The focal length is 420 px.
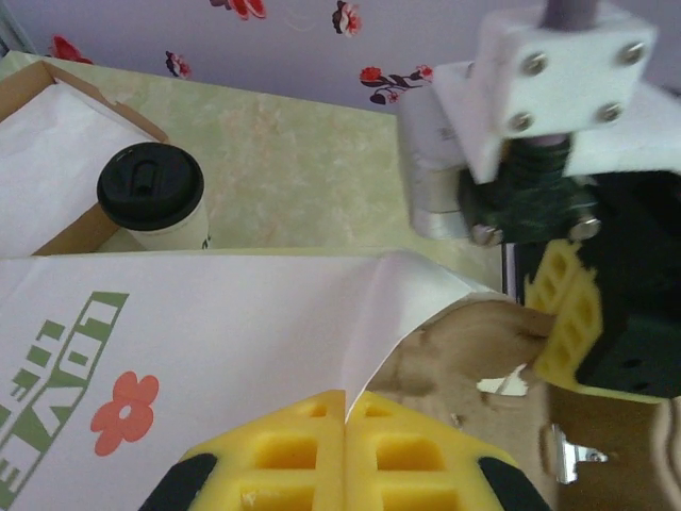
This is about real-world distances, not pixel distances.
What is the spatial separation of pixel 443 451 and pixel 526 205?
0.152 ft

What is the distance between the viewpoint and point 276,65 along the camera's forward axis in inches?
23.50

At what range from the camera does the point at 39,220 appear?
432 mm

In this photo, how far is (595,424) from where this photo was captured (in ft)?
0.543

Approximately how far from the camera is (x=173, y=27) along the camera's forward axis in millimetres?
570

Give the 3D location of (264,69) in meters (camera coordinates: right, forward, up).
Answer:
(-0.111, 0.607, 0.270)

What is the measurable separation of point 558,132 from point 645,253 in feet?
0.197

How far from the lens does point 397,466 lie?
7.3 cm

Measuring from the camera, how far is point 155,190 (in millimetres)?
345

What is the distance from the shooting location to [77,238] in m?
0.417

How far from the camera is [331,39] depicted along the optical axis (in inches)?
21.71

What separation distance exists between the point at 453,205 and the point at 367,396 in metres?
0.045

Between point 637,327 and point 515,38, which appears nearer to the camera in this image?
point 515,38

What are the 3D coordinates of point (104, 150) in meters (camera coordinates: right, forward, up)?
(-0.273, 0.480, 0.121)

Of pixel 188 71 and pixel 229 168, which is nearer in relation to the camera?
pixel 229 168

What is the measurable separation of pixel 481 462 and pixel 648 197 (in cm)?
9.1

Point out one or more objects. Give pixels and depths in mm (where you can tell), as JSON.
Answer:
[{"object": "white paper bag", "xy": [213, 341]}, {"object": "takeout coffee", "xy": [150, 197], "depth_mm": 340}]

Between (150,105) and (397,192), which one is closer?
(397,192)
